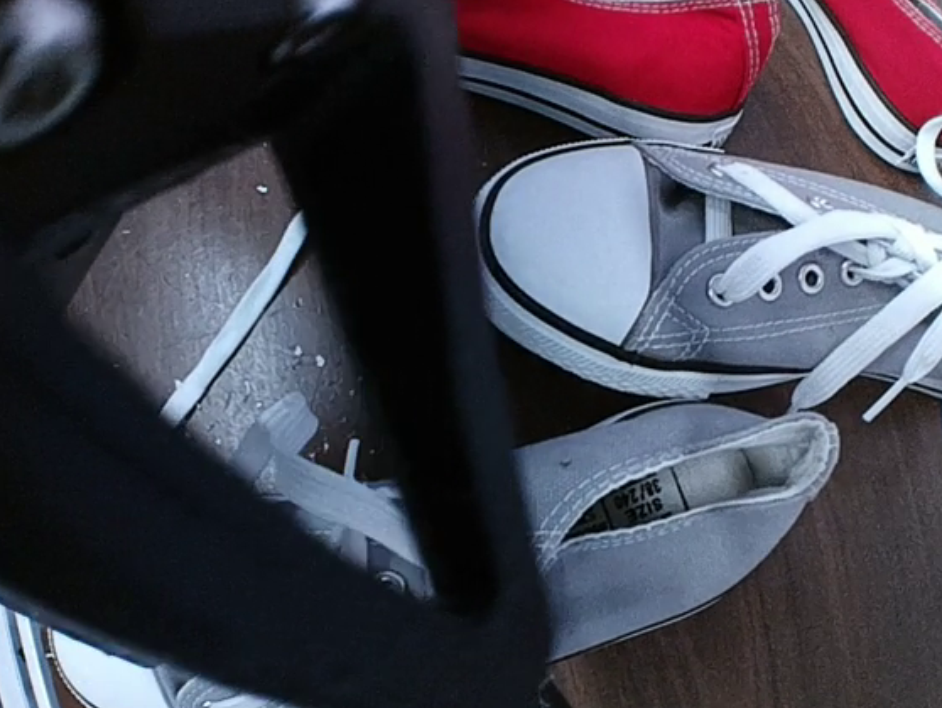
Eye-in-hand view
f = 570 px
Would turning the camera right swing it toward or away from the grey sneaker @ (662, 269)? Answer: Toward
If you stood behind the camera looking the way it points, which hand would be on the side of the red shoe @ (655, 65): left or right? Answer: Right
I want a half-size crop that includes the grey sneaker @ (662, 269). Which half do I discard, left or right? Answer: Left
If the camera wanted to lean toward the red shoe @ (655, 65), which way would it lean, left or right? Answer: Right
